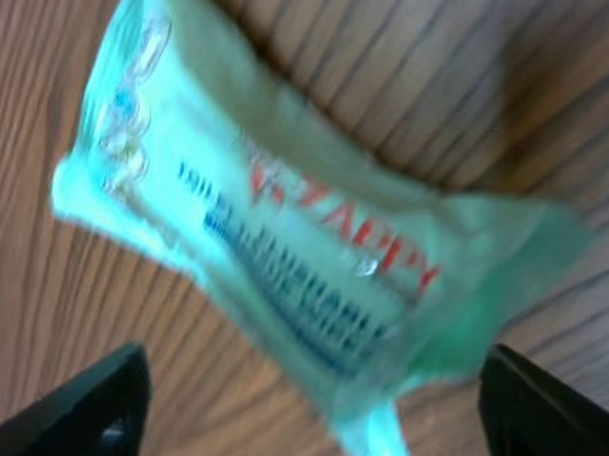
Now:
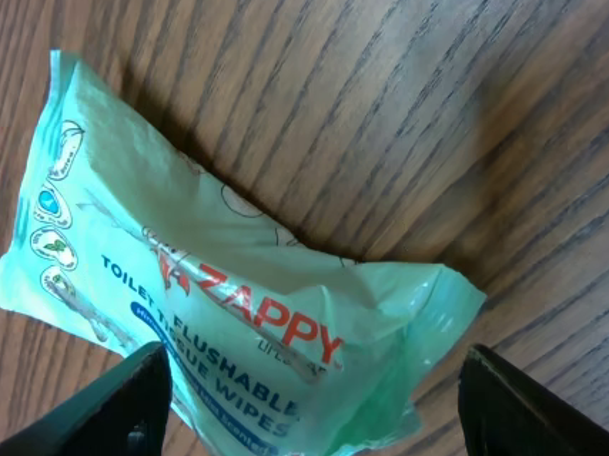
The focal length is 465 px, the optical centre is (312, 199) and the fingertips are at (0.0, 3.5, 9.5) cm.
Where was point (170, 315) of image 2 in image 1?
[255, 228]
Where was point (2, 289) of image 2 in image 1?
[58, 196]
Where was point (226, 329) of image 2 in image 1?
[319, 248]
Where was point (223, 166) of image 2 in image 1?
[300, 78]
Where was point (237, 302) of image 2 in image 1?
[337, 220]
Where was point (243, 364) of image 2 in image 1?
[335, 283]
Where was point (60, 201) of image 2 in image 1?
[137, 103]
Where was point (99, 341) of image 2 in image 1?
[164, 251]
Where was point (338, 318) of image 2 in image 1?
[440, 246]
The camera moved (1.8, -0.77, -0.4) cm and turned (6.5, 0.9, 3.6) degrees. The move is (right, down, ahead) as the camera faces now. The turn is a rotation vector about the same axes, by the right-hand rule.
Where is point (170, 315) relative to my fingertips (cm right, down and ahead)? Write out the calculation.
In image 1: (255, 228)
Lens distortion: small
Without the rotation = (255, 228) rotated by (-6.5, -0.9, -3.6) degrees = (250, 285)
Parallax in x = 250 - 170 = 80 px
Pixels from centre = 250 - 312 = -62 px
Depth = (focal length * move right - pixels from centre * move ahead) / parallax = (465 * 1.8 - (-62) * (-0.4)) / 80 = (837 - 24.8) / 80 = 812.2 / 80 = 10.2 cm
Right of the camera = (x - centre x) * depth / focal length = (170 - 312) * 10.2 / 465 = -3.1 cm
Down from the camera = (y - centre y) * depth / focal length = (315 - 199) * 10.2 / 465 = 2.5 cm
From the fingertips = (right, down, depth) - fingertips = (-3.1, 2.5, 10.2) - (0.0, 3.5, 9.5) = (-3.1, -1.0, 0.7) cm
Would closing now pinch that exact spot? maybe
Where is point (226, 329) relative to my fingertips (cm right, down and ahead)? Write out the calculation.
In image 1: (319, 248)
Lens distortion: small
Without the rotation = (319, 248) rotated by (-6.5, -0.9, -3.6) degrees = (317, 302)
Parallax in x = 317 - 226 = 91 px
Pixels from centre = 317 - 312 = 5 px
Depth = (focal length * move right - pixels from centre * move ahead) / parallax = (465 * 1.8 - 5 * (-0.4)) / 91 = (837 - (-2)) / 91 = 839 / 91 = 9.2 cm
Right of the camera = (x - centre x) * depth / focal length = (226 - 312) * 9.2 / 465 = -1.7 cm
Down from the camera = (y - centre y) * depth / focal length = (329 - 199) * 9.2 / 465 = 2.6 cm
From the fingertips = (right, down, depth) - fingertips = (-1.7, 2.6, 9.2) - (0.0, 3.5, 9.5) = (-1.7, -0.9, -0.3) cm
Would closing now pinch that exact spot? yes
